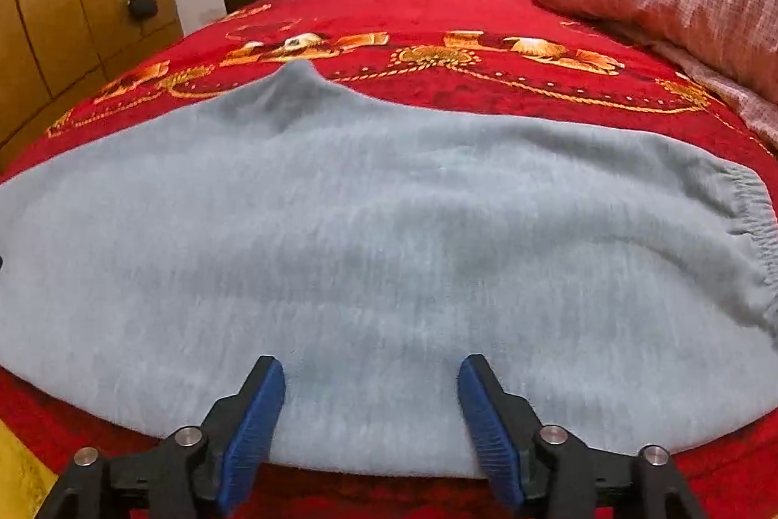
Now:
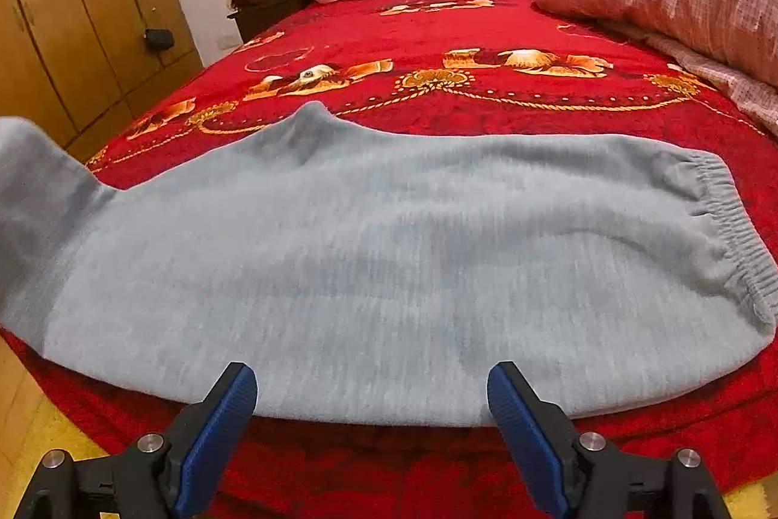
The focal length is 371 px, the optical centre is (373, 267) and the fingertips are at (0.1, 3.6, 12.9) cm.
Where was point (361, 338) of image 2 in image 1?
[351, 361]
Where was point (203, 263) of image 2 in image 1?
[153, 248]
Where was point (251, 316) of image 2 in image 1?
[208, 321]
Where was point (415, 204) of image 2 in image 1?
[422, 189]
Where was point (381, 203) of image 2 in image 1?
[378, 185]
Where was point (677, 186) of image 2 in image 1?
[715, 200]
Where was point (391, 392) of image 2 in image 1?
[392, 436]
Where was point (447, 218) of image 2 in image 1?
[464, 210]
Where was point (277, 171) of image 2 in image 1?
[250, 138]
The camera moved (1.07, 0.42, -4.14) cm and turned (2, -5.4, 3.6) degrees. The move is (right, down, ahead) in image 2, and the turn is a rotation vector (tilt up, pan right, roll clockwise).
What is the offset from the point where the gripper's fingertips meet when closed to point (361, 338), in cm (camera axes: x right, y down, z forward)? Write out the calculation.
Match in image 1: (351, 361)
Lens distortion: small
Without the rotation = (351, 361) rotated by (-2, 5.4, -3.6) degrees = (392, 375)
Shift in y = 375 - 338 = 37 px
Pixels from centre = 375 - 267 = 108 px
Depth = (focal length * move down - pixels from centre * move ahead) / shift = (371 * 0.42 - 108 * (-4.14)) / 37 = (155.82 - (-447.12)) / 37 = 602.94 / 37 = 16.3 cm
Right of the camera = (x - centre x) * depth / focal length = (361 - 373) * 16.3 / 371 = -0.5 cm
Down from the camera = (y - centre y) * depth / focal length = (338 - 267) * 16.3 / 371 = 3.1 cm
Offset = (right, down, depth) - fingertips = (-0.5, 3.1, 16.3) - (0.1, 3.6, 12.9) = (-0.6, -0.5, 3.4) cm
Would closing now pinch that exact spot? no
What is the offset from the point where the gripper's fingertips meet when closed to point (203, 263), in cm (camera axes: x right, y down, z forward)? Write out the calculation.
Match in image 1: (153, 248)
Lens distortion: too large to triangulate
Depth ≈ 20.8 cm
Right of the camera ≈ -10.3 cm
Down from the camera ≈ -0.2 cm
Offset = (right, down, depth) - fingertips = (-10.3, -0.2, 20.8) - (0.1, 3.6, 12.9) = (-10.4, -3.8, 7.9) cm
Would closing now pinch that exact spot? no
